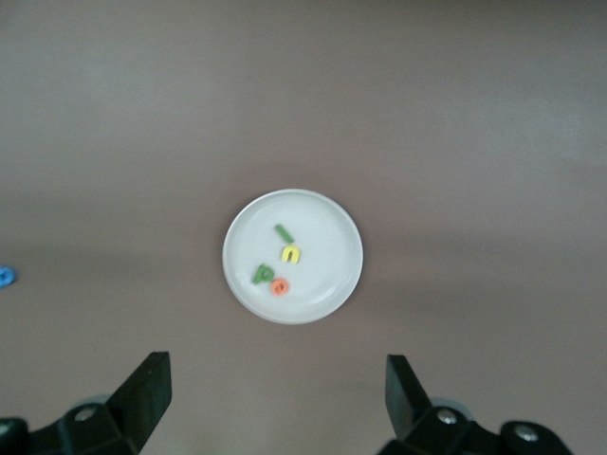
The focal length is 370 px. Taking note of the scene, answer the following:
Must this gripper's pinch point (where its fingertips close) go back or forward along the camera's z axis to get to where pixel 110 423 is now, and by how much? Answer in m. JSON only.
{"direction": "back", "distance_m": 0.059}

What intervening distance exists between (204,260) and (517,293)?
1.574 ft

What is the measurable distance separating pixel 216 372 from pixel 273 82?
0.45 m

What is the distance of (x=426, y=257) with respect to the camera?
0.55 meters

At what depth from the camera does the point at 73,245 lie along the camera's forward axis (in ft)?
1.78

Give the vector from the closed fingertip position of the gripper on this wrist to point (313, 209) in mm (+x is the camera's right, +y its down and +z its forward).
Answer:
(22, -88, 360)

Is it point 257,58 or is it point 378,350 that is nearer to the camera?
point 257,58

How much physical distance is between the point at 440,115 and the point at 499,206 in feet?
0.52

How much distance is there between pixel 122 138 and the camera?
0.51 m

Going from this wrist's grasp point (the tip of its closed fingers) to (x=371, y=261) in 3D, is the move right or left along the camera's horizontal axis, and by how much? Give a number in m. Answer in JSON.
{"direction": "right", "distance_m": 0.109}

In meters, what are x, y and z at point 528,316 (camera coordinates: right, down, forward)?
(0.348, 0.136, 0.568)

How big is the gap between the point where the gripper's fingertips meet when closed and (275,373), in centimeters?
45.9

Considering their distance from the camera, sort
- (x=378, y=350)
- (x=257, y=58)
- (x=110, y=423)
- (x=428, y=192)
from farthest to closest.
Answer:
(x=378, y=350) > (x=428, y=192) > (x=257, y=58) > (x=110, y=423)

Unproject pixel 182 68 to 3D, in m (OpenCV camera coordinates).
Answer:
(-0.166, -0.216, 0.492)

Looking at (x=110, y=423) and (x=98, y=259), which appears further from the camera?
(x=98, y=259)

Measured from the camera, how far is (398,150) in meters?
0.52

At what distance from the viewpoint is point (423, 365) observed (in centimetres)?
58.5

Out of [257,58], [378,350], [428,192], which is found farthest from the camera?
[378,350]

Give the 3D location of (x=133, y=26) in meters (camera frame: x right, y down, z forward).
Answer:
(-0.229, -0.269, 0.481)

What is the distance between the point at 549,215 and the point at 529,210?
0.03 meters

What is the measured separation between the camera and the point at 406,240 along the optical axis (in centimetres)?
54.3

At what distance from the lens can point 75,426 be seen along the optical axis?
0.10 meters

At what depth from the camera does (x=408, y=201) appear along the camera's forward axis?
531mm

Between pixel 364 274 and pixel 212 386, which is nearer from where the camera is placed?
pixel 364 274

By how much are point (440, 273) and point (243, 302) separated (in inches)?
11.75

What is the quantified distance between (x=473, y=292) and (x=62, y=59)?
67.4cm

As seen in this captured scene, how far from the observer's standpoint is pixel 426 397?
11.6 centimetres
